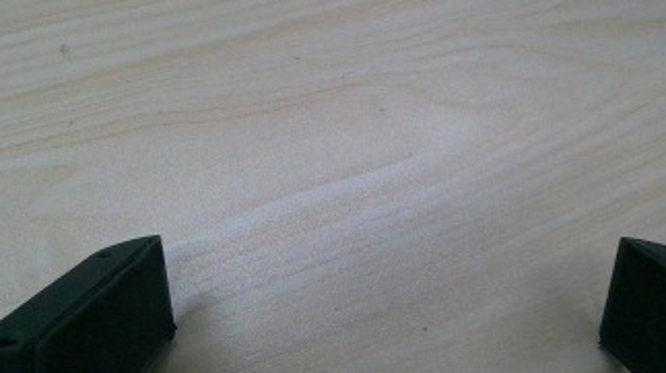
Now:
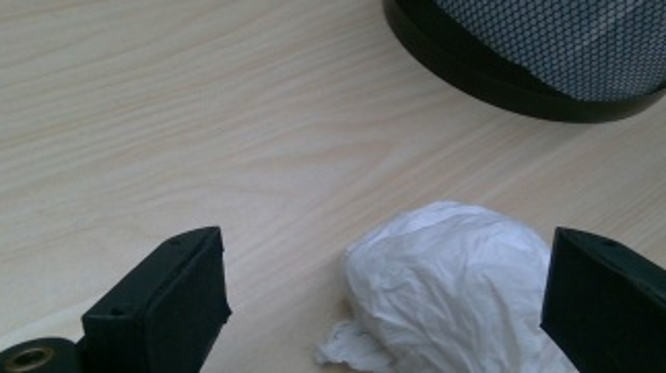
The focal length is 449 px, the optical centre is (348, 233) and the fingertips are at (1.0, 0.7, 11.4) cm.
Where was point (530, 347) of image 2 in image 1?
out of view
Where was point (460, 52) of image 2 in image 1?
out of view
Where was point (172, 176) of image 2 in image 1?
[460, 31]
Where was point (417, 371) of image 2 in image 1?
out of view
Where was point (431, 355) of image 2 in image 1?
out of view
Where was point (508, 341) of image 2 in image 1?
out of view
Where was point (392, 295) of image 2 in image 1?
out of view
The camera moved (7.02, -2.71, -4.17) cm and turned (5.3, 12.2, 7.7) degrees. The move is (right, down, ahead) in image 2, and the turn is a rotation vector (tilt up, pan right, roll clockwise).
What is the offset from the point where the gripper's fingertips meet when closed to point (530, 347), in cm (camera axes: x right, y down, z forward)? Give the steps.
In image 1: out of view, so can't triangulate
Depth by eye ≈ 12.9 cm
Right of the camera = (x − centre x) × depth ÷ focal length = (530 − 348) × 12.9 ÷ 449 = 5.2 cm
Down from the camera = (y − centre y) × depth ÷ focal length = (347 − 233) × 12.9 ÷ 449 = 3.3 cm
From the fingertips = (right, down, depth) − fingertips = (5.2, 3.3, 12.9) − (1.0, 0.7, 11.4) = (4.2, 2.6, 1.5) cm
Between the fingers? no
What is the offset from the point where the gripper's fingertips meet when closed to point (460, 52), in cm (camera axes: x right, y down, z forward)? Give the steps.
In image 1: out of view, so can't triangulate
Depth by eye ≈ 22.8 cm
Right of the camera = (x − centre x) × depth ÷ focal length = (460 − 348) × 22.8 ÷ 449 = 5.7 cm
Down from the camera = (y − centre y) × depth ÷ focal length = (52 − 233) × 22.8 ÷ 449 = -9.2 cm
From the fingertips = (right, down, depth) − fingertips = (5.7, -9.2, 22.8) − (1.0, 0.7, 11.4) = (4.7, -9.9, 11.4) cm
Between the fingers? no
